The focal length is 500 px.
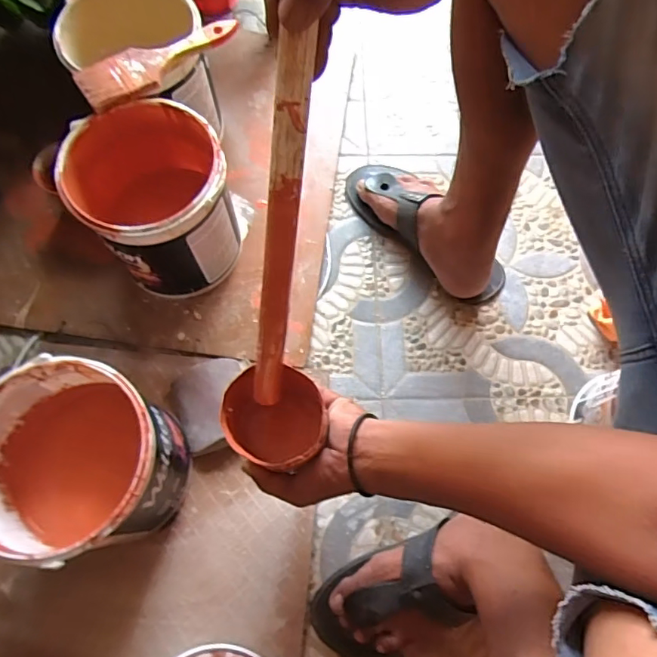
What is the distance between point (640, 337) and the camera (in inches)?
15.85

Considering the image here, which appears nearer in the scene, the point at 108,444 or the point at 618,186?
the point at 618,186

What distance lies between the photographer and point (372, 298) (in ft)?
2.346

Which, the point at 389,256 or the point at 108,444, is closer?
the point at 108,444

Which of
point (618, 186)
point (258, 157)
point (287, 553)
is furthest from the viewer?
point (258, 157)

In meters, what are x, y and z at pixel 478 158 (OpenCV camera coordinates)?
(0.168, -0.191, 0.556)

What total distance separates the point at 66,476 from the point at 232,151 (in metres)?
0.517

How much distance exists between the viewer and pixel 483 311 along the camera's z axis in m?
0.712

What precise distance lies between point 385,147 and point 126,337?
498 millimetres

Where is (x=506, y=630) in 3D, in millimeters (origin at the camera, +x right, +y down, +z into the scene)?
(145, 246, 405)

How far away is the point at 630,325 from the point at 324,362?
1.227 feet

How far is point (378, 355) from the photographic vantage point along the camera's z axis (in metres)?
0.687

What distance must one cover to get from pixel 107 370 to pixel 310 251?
343 mm

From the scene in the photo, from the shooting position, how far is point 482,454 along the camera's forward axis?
35.2 cm

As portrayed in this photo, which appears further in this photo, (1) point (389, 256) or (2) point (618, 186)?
(1) point (389, 256)

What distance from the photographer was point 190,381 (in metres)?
0.637

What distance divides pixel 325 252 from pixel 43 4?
51.1 cm

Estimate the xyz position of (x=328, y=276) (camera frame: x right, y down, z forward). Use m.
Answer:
(0.001, -0.076, 0.721)

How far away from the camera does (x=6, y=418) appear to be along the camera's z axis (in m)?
0.517

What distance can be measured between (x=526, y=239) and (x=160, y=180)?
54.0 cm

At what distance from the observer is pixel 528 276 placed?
733 millimetres

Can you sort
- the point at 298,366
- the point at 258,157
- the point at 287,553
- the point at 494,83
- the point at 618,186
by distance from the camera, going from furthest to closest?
the point at 258,157 > the point at 298,366 > the point at 287,553 > the point at 494,83 > the point at 618,186

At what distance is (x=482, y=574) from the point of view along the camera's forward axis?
0.476 metres
